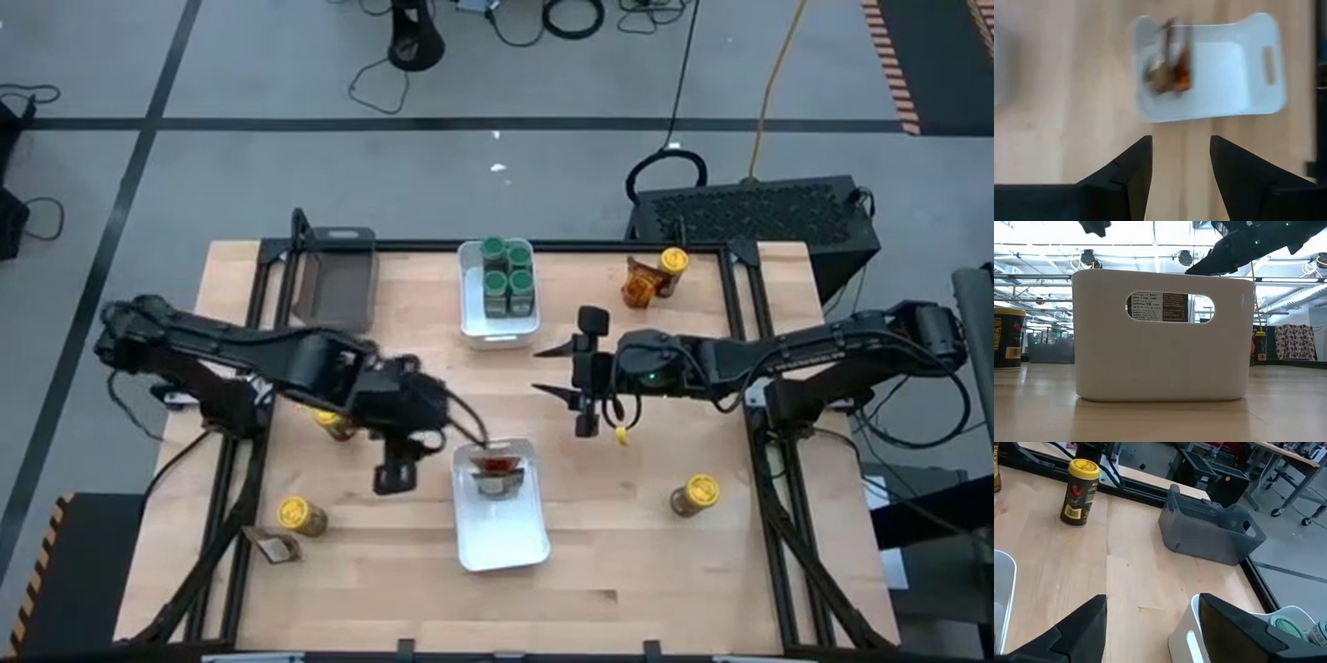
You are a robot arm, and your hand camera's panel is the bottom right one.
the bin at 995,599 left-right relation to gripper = Left.
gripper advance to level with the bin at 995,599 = 158 millimeters.
